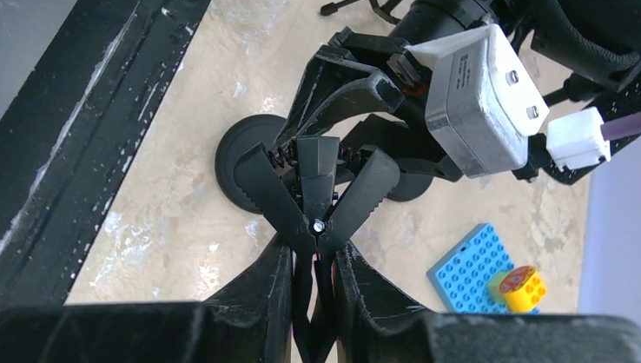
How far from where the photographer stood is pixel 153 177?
38.9 cm

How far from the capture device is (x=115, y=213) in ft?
1.207

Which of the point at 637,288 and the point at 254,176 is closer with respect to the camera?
the point at 254,176

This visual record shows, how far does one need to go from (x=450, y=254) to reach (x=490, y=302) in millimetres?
88

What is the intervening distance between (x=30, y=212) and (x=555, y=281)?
0.714 meters

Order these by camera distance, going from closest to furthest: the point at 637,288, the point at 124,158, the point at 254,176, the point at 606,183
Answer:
1. the point at 254,176
2. the point at 124,158
3. the point at 637,288
4. the point at 606,183

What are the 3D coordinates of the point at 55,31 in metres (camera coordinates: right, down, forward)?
(-0.260, -0.147, 0.369)

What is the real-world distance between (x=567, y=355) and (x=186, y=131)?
0.420 m

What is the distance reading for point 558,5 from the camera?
0.196 m

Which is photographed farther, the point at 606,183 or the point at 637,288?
the point at 606,183

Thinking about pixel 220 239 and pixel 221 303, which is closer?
pixel 221 303

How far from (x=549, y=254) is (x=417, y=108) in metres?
0.545

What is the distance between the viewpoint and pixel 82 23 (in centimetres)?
38.0

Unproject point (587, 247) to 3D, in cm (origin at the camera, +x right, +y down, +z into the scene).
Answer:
(47.1, 11.7, 65.8)

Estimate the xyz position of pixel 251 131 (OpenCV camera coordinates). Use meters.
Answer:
(-0.078, -0.056, 0.426)

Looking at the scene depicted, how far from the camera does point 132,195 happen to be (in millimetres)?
377

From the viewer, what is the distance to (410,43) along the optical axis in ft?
0.697

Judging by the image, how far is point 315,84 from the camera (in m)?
0.253

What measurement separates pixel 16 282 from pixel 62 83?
0.188 metres

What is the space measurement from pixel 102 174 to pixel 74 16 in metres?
0.162

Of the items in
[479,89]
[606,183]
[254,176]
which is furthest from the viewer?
[606,183]

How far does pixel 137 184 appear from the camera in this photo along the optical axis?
0.381 m

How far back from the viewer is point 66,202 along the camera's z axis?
0.349 meters
